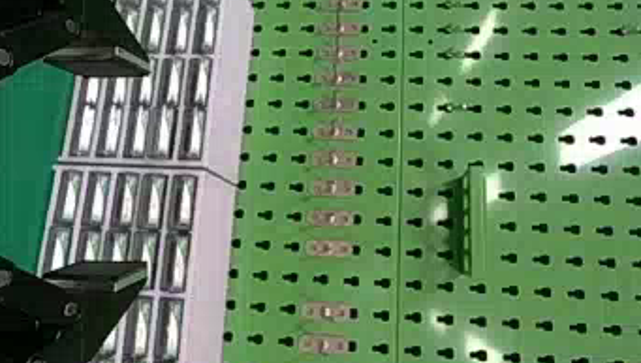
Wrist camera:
[request] Find the depth of the spot at pixel <143, 301>. (Unit: mm)
[reply] It's roughly 528 mm from the lens.
[request] How far off is the spot at pixel <237, 347> from whoever took this picture? (Unit: mm)
[reply] The camera is 660 mm from the spot at pixel <237, 347>.
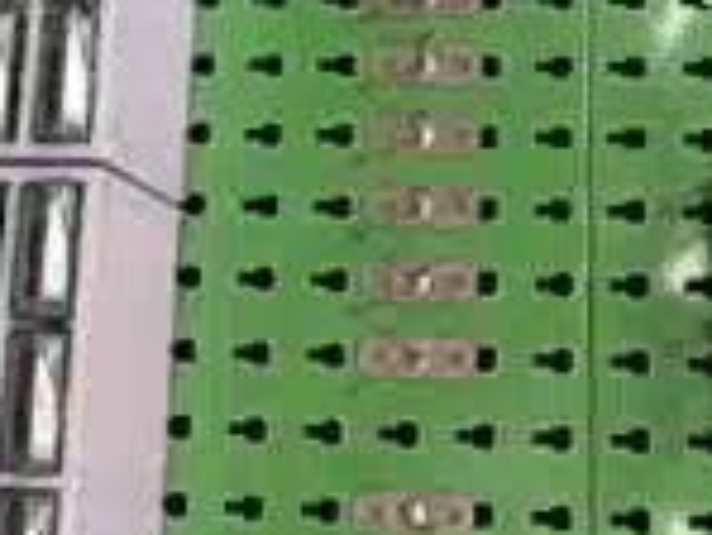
[request] Find the depth of the spot at pixel <112, 83>. (Unit: mm)
[reply] It's roughly 585 mm from the lens.
[request] How far off is the spot at pixel <308, 341> from whoever took this picture? (Unit: mm)
[reply] The camera is 697 mm from the spot at pixel <308, 341>.
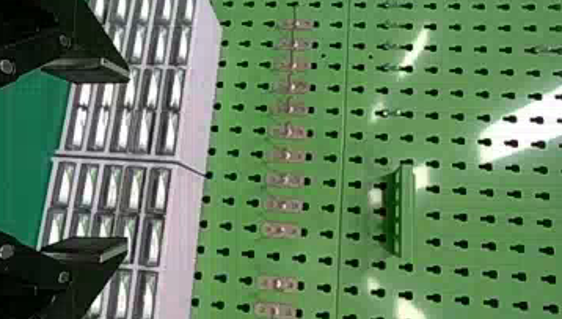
[request] Find the depth of the spot at pixel <476, 209>. (Unit: mm)
[reply] It's roughly 646 mm from the lens.
[request] How far off is the spot at pixel <438, 291> from whoever took this picture? (Unit: mm)
[reply] The camera is 622 mm from the spot at pixel <438, 291>.
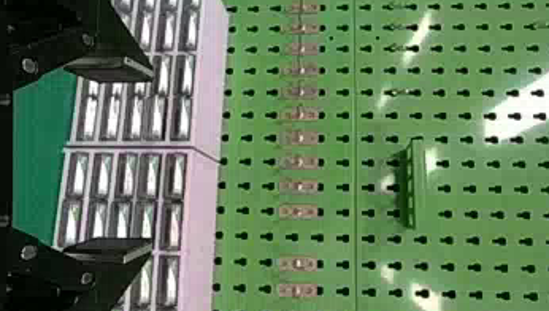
[request] Find the depth of the spot at pixel <170, 176>. (Unit: mm)
[reply] It's roughly 562 mm from the lens.
[request] How far off is the spot at pixel <541, 95> from whoever took this picture? (Unit: mm)
[reply] The camera is 670 mm from the spot at pixel <541, 95>.
